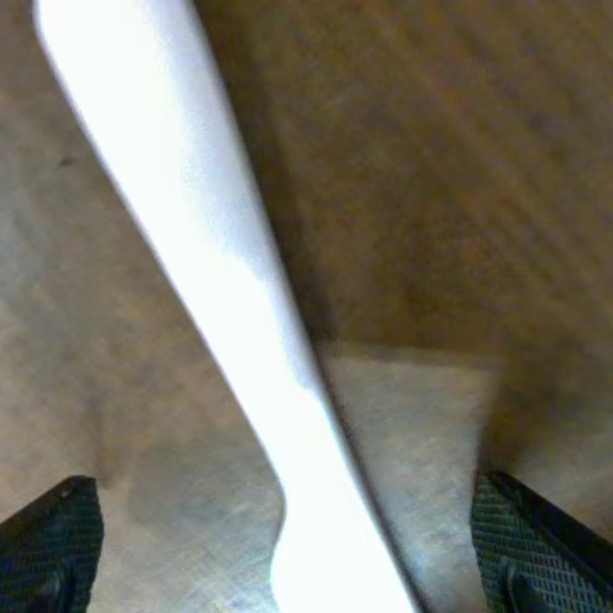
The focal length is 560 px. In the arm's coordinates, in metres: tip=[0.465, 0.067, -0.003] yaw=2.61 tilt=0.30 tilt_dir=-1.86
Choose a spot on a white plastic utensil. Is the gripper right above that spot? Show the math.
White plastic utensil: pixel (137, 70)
Where the gripper would land: (288, 489)
Gap right in the image ≈ -0.025 m
Gap up in the image ≈ 0.071 m
Image right, in the arm's axes = (cos(yaw), sin(yaw)) = (cos(2.61), sin(2.61)) = (-0.862, 0.507)
Image up, in the arm's axes = (-sin(yaw), cos(yaw)) = (-0.507, -0.862)
Move = gap right × image right + gap up × image up = -0.025 × (-0.862, 0.507) + 0.071 × (-0.507, -0.862) = (-0.014, -0.074) m
New position = tip + move = (0.465, 0.067) + (-0.014, -0.074) = (0.451, -0.007) m
Distance to move = √((-0.014)² + (-0.074)²) = 0.075 m
Lined up (within 0.02 m)? 0.075 ≥ 0.02, so no
